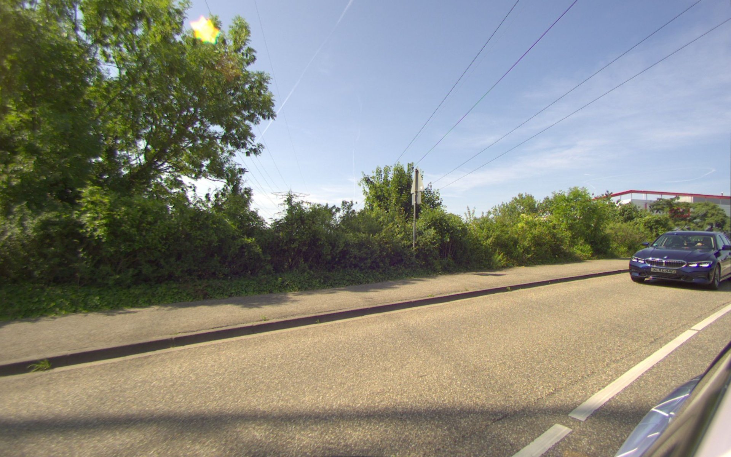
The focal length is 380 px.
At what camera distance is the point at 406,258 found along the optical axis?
34.9 ft

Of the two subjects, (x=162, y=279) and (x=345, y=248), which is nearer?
(x=162, y=279)

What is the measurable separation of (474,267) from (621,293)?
4.43m

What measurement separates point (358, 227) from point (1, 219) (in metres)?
6.95

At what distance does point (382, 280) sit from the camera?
948 cm

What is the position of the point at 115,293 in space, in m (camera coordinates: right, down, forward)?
(-4.18, 1.13, 6.45)

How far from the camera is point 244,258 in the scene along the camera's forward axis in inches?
322

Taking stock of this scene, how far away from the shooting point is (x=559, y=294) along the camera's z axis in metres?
8.40

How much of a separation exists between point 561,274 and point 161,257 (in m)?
10.5

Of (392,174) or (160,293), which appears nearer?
(160,293)

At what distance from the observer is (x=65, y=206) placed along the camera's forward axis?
736 cm

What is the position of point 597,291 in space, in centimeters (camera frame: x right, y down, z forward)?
(540, 148, 860)

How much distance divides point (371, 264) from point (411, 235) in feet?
7.63

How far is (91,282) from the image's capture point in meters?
6.59

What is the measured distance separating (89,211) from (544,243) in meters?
15.2

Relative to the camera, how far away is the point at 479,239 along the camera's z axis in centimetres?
1317

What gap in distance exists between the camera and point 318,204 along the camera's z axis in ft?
30.5

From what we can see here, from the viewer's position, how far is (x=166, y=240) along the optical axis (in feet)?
24.0

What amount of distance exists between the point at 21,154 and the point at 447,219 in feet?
34.6

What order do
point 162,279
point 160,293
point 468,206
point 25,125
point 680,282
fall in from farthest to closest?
point 468,206
point 680,282
point 25,125
point 162,279
point 160,293

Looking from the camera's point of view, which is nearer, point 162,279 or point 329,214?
point 162,279

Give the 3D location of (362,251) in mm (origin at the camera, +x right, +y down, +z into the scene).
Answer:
(47, 678, 9780)

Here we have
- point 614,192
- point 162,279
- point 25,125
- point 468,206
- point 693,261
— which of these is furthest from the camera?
point 614,192
